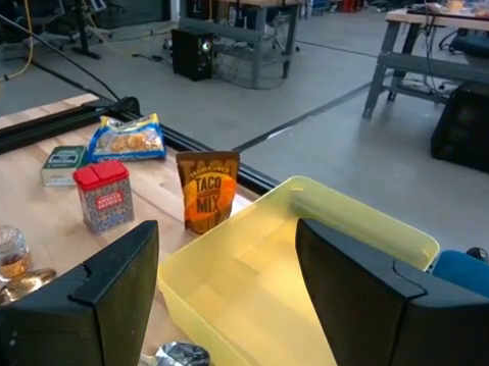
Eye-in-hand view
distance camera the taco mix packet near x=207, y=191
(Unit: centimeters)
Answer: It's roughly 42.5 centimeters from the lens.
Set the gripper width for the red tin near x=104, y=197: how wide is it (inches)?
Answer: 2.6 inches wide.
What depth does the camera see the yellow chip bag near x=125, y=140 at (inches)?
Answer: That's 24.1 inches.
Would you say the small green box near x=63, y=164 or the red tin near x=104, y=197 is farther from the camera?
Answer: The small green box, by depth.
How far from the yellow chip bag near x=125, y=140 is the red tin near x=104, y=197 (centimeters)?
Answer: The distance is about 20.7 centimeters.
